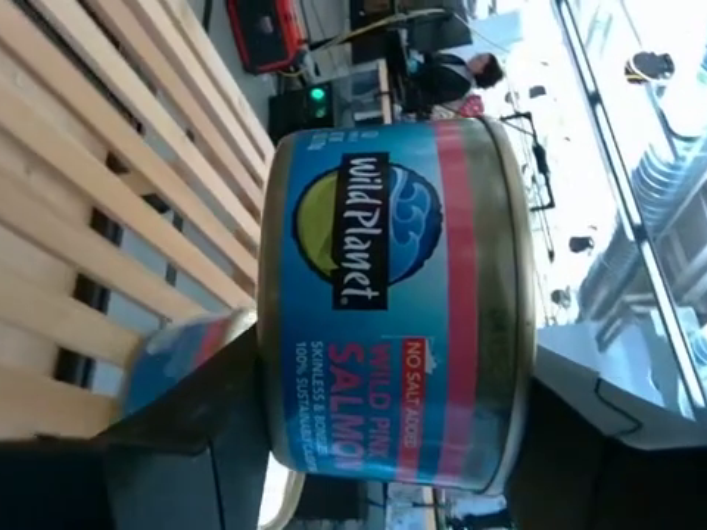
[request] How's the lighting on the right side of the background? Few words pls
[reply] Very bright, overexposed
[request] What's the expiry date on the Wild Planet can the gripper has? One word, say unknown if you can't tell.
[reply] Unknown
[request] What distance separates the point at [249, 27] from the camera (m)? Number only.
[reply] 2.45
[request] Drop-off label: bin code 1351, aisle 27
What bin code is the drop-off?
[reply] The drop-off bin code is 1351.
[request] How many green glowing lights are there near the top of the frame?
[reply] There is one green glowing light.
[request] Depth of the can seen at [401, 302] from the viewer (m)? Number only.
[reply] 0.08
